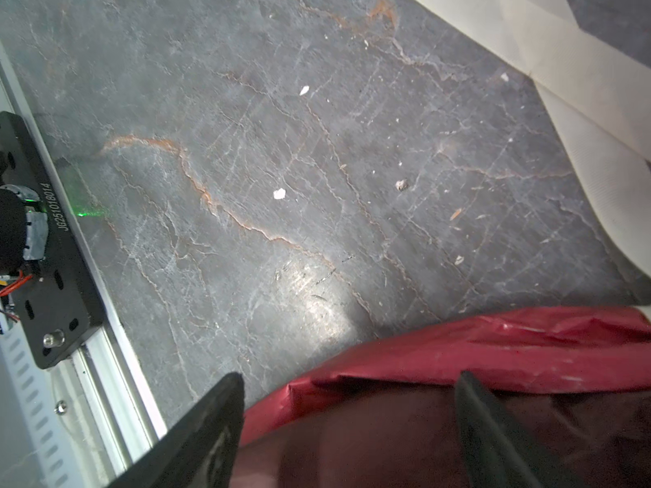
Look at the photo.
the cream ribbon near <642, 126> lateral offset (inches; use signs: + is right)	+5
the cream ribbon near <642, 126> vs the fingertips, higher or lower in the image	higher
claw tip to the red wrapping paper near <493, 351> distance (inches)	2
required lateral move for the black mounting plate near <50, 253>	left
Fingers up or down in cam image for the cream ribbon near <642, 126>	up
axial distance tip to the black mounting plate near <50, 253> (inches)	5
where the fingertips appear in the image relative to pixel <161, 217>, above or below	below
